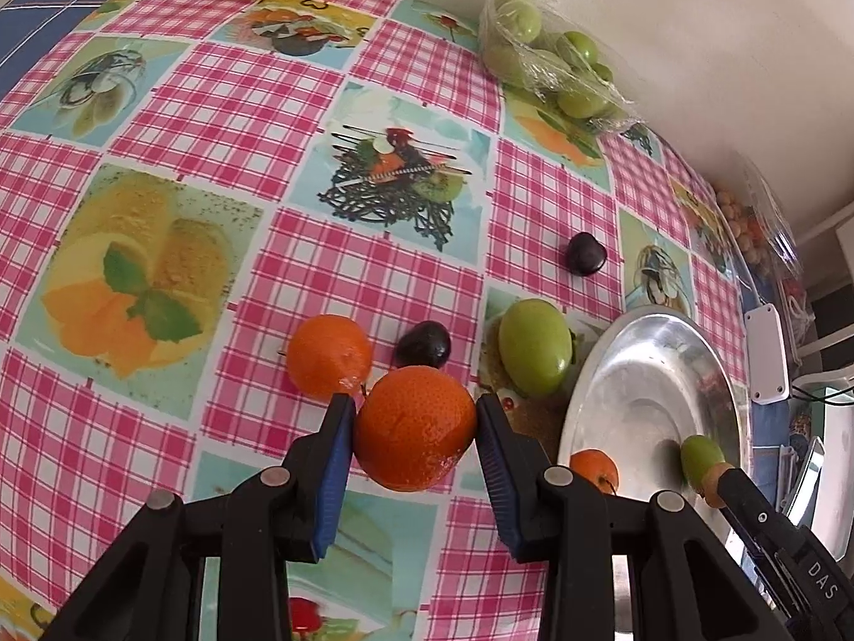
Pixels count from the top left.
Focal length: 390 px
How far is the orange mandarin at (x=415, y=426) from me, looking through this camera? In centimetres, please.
10.1 cm
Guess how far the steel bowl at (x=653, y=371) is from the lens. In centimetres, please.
24.9 cm
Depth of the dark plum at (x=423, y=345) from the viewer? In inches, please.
6.8 in
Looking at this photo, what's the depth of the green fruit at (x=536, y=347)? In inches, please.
7.2 in
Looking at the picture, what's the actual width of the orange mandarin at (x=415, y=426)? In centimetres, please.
3.2 cm
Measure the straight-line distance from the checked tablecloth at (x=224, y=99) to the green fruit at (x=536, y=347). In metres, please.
0.241 m
